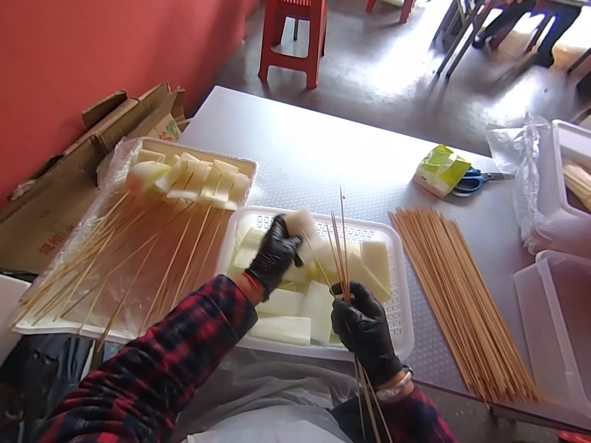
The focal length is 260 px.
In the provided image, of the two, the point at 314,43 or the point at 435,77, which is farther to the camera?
the point at 435,77

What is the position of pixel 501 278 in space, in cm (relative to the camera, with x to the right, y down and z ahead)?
(43.3, 12.1, 54.0)

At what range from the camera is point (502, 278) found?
0.540 m

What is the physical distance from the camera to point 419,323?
1.561ft

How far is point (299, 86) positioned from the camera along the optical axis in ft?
5.345

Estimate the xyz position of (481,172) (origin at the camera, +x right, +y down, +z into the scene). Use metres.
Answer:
(0.494, -0.129, 0.683)

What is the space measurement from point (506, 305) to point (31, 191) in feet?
3.590

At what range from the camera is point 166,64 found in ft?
3.708

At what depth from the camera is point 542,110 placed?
71.39 inches

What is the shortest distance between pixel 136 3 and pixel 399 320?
131.5 centimetres

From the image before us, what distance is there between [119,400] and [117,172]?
15.95 inches

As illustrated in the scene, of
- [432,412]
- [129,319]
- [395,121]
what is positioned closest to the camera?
[432,412]

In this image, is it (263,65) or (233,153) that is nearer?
(233,153)

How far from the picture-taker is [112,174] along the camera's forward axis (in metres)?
0.489

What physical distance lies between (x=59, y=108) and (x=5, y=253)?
497 millimetres

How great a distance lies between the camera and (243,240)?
47.5 centimetres

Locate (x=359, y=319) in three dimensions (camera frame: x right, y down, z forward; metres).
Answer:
(0.083, 0.127, 0.334)

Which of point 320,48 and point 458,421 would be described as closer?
point 458,421

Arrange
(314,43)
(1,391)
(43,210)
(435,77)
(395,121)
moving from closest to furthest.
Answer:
(1,391) < (43,210) < (314,43) < (395,121) < (435,77)

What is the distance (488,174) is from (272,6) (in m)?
1.400

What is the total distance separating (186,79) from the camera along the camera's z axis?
126.5 cm

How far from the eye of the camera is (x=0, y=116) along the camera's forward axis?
695 millimetres

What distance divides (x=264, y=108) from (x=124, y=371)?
0.651 meters
